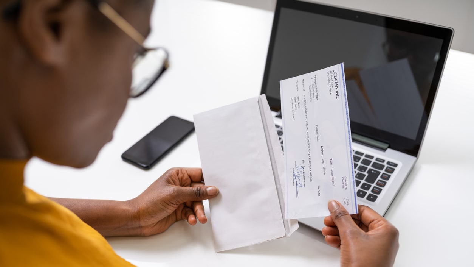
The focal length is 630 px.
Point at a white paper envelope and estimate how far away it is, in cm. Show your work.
Position in the image: (243, 174)
Edges: (233, 104), (253, 244)
Apparent span = √((253 − 233)² + (244 − 104)²) = 141 px
Real span ≈ 19.6 cm
Depth = focal length × real span ÷ apparent span = 630 × 19.6 ÷ 141 = 87.6 cm
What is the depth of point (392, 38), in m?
0.948
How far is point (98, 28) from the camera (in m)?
0.609
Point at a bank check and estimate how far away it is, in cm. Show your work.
Position in the image: (316, 143)
Edges: (315, 72), (319, 216)
Apparent span = √((319 − 315)² + (216 − 72)²) = 144 px
Real span ≈ 18.6 cm
Depth = focal length × real span ÷ apparent span = 630 × 18.6 ÷ 144 = 81.4 cm
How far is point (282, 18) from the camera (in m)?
1.045
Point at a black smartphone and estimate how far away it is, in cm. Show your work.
Position in the image: (158, 142)
Edges: (129, 162), (190, 121)
Apparent span = √((190 − 129)² + (162 − 121)²) = 73 px
Real span ≈ 12.5 cm
Depth = focal length × real span ÷ apparent span = 630 × 12.5 ÷ 73 = 107.9 cm
